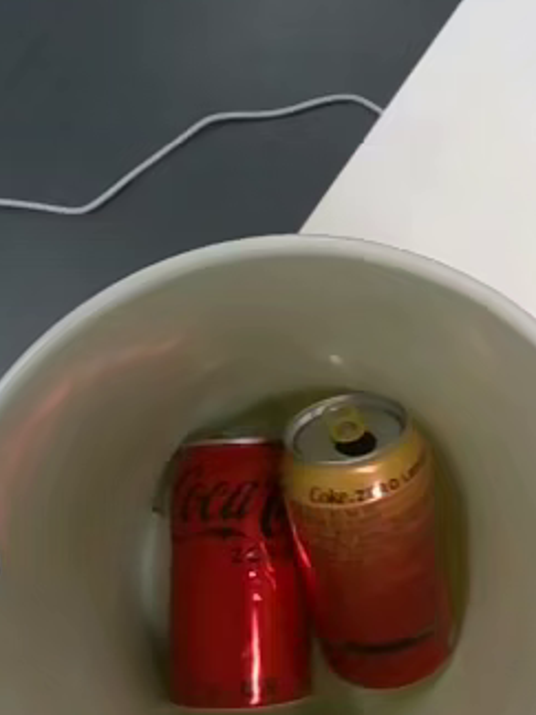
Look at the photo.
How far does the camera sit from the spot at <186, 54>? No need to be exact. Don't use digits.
One hundred thirty-nine centimetres.
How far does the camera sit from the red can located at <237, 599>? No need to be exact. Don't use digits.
Thirty-nine centimetres.
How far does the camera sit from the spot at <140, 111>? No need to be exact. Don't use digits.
One hundred thirty-seven centimetres.
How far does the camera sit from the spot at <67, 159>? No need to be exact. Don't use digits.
One hundred thirty-five centimetres.
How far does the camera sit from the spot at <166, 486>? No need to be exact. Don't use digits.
Forty-four centimetres.
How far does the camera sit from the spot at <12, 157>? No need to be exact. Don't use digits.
One hundred thirty-five centimetres.
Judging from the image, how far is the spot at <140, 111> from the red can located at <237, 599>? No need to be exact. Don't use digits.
One hundred eleven centimetres.
